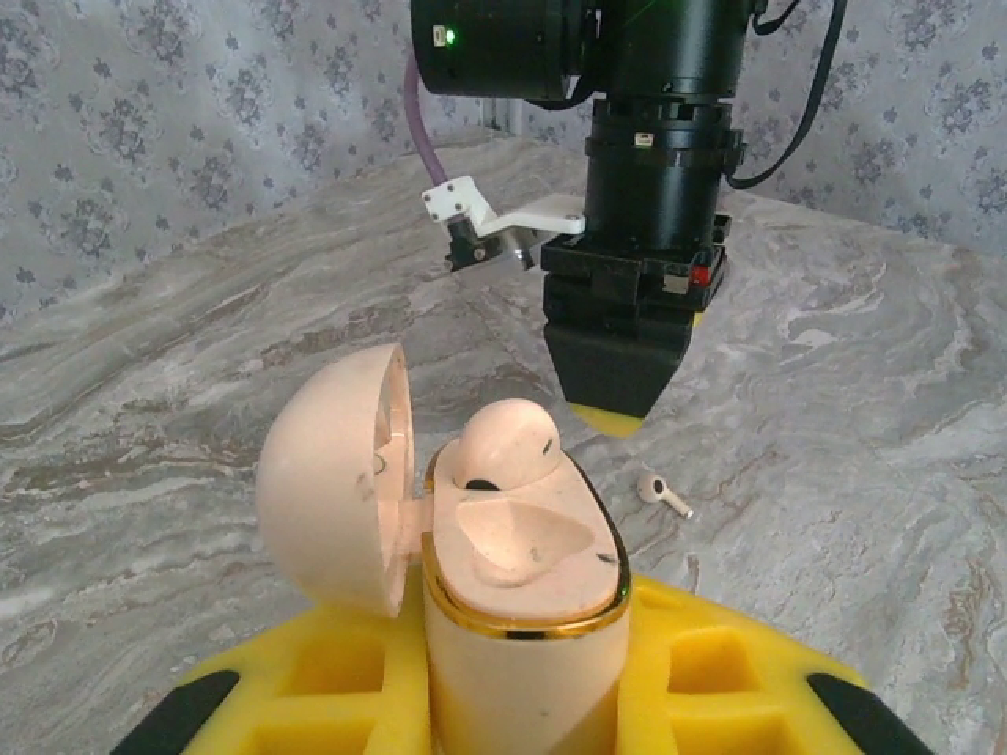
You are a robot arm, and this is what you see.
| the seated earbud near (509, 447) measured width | 1.2 centimetres |
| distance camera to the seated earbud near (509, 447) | 7.1 centimetres |
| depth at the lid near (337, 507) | 5.8 centimetres |
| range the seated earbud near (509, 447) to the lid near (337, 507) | 2.1 centimetres |
